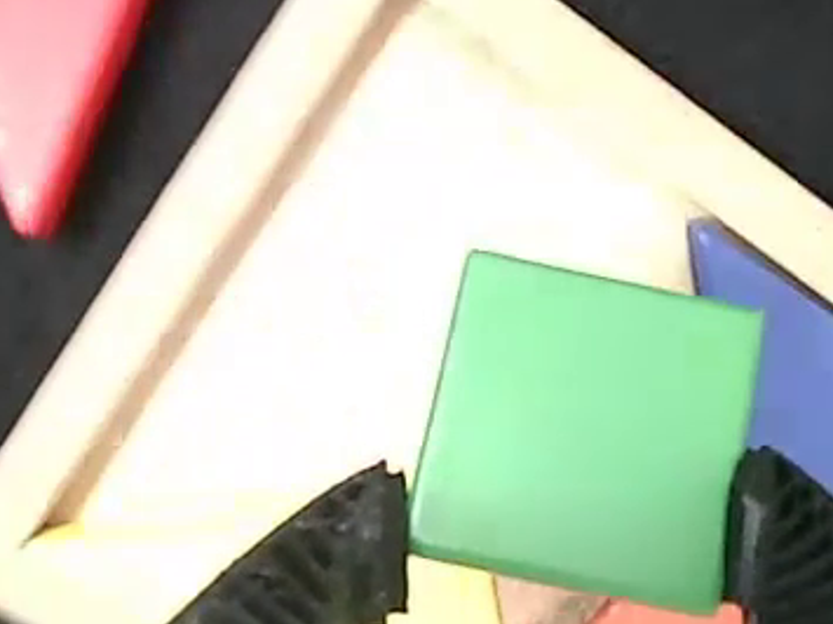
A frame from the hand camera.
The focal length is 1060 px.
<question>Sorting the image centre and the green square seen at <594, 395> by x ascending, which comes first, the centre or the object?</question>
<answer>The centre</answer>
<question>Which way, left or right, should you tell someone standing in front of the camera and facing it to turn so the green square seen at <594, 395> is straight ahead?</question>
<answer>Left</answer>
